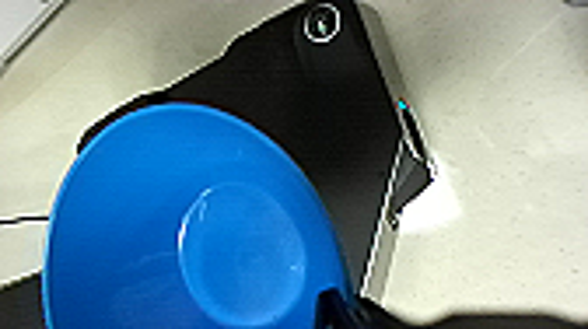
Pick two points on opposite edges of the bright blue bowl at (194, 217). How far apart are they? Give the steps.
Real size ≈ 14.4 cm
Endpoints: (50, 217), (327, 217)
Apparent size = 327 - 50 = 277 px
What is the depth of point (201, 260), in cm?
19.6
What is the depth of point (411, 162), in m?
0.407
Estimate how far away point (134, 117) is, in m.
0.163
